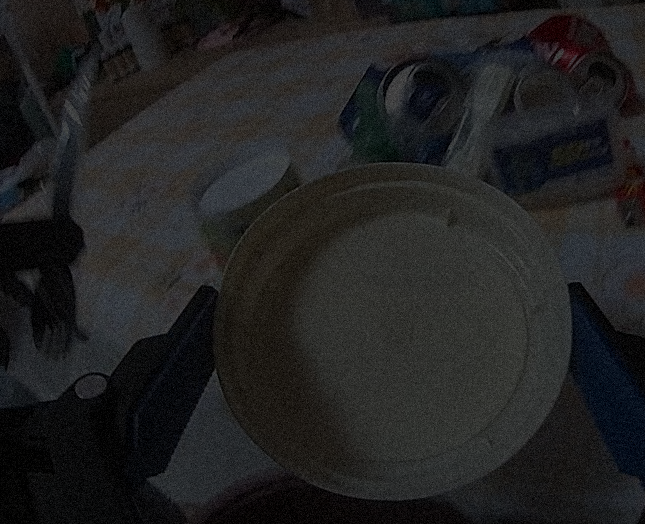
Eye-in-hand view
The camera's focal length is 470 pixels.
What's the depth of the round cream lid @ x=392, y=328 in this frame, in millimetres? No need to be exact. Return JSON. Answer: {"result_mm": 119}
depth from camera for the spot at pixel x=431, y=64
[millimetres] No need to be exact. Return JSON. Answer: {"result_mm": 256}
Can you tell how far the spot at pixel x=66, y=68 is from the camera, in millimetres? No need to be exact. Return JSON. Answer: {"result_mm": 1582}
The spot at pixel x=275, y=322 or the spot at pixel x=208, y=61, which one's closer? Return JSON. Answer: {"result": "spot at pixel x=275, y=322"}
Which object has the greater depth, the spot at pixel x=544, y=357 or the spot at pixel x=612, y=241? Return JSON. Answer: {"result": "spot at pixel x=612, y=241"}
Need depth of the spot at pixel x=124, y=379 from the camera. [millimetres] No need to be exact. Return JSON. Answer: {"result_mm": 86}
